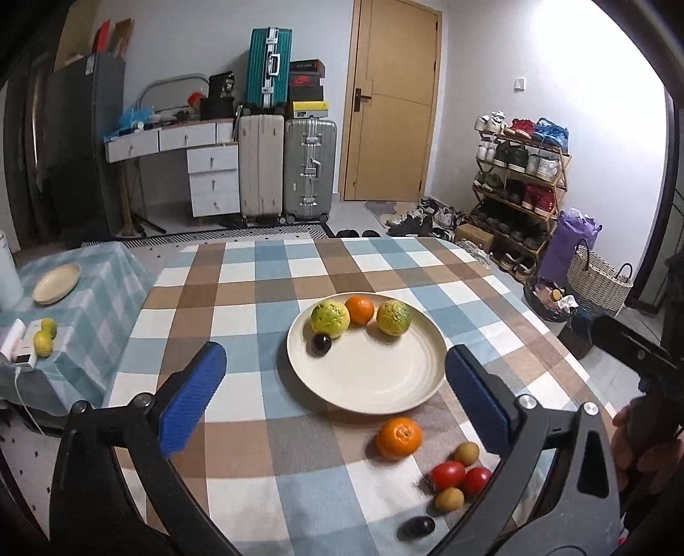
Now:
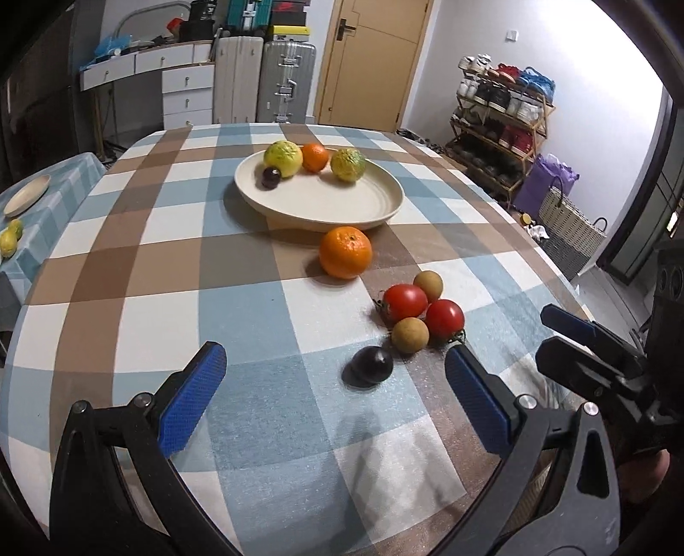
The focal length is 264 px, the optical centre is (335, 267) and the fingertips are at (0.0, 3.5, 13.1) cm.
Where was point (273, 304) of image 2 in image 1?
[342, 487]
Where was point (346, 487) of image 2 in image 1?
out of view
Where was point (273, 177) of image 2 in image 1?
[324, 343]
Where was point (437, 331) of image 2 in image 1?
[470, 494]
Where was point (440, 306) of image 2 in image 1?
[474, 474]
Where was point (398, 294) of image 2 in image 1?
[442, 472]
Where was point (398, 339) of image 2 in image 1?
[440, 505]
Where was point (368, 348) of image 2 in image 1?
[418, 518]
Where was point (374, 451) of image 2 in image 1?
out of view
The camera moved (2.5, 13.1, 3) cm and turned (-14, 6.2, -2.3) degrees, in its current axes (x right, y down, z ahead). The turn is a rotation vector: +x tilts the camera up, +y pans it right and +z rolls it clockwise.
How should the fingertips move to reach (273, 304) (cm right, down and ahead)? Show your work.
In image 1: (342, 487)
Lens distortion: too large to triangulate
Depth by eye ≈ 20.3 cm
Right of the camera = (x - centre x) * depth / focal length = (273 - 335) * 20.3 / 264 = -4.8 cm
Down from the camera = (y - centre y) * depth / focal length = (304 - 267) * 20.3 / 264 = 2.8 cm
Offset = (right, down, depth) - fingertips = (-4.8, 2.8, 20.3) - (0.0, 3.5, 13.1) = (-4.8, -0.7, 7.2) cm
Between the fingers? no
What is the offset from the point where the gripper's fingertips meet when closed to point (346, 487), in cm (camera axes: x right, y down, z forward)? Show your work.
In image 1: out of view, so can't triangulate
Depth by eye ≈ 11.3 cm
Right of the camera ≈ 0.6 cm
Down from the camera ≈ 12.8 cm
Offset = (right, down, depth) - fingertips = (0.6, 12.8, 11.3) - (0.0, 3.5, 13.1) = (0.6, 9.3, -1.8) cm
Between the fingers? no
